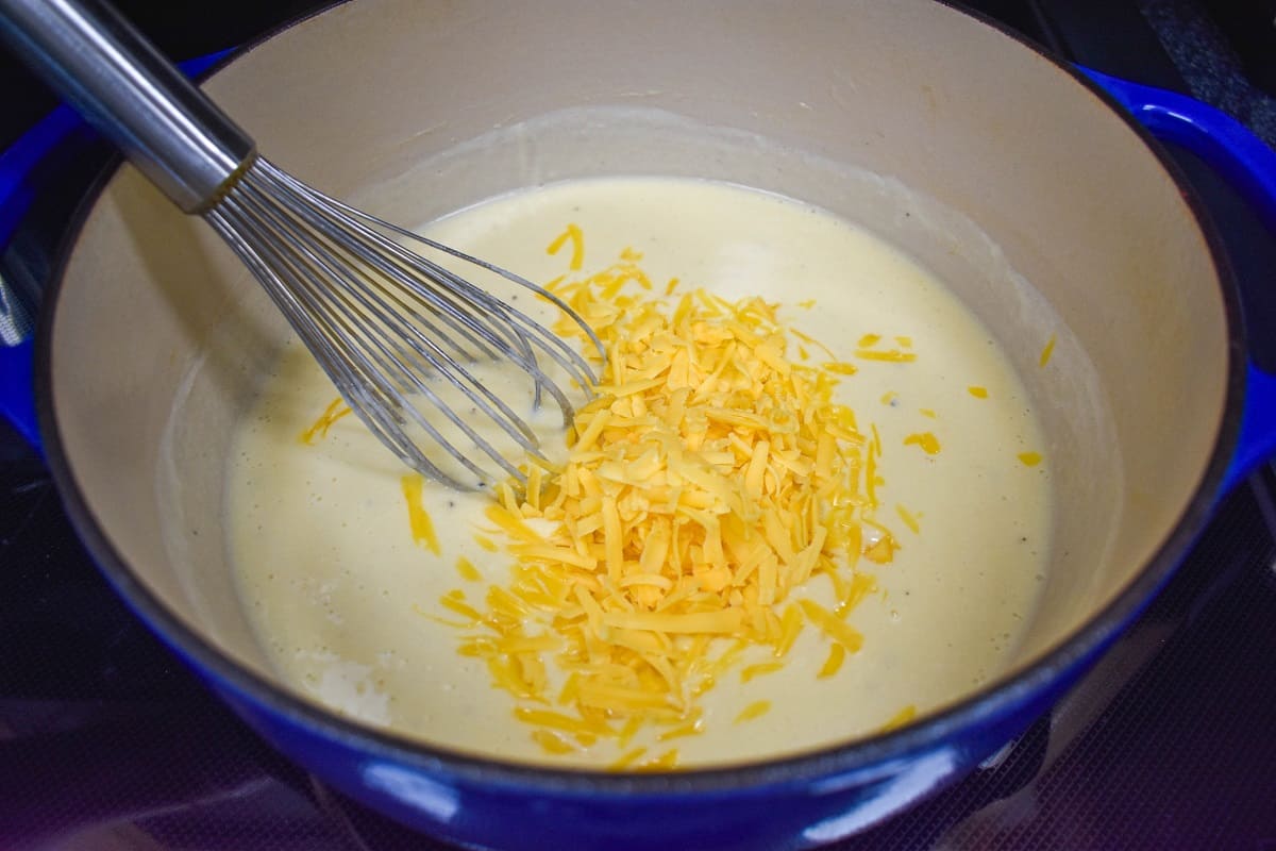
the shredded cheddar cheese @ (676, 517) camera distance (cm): 33.2
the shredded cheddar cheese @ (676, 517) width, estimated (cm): 10.7
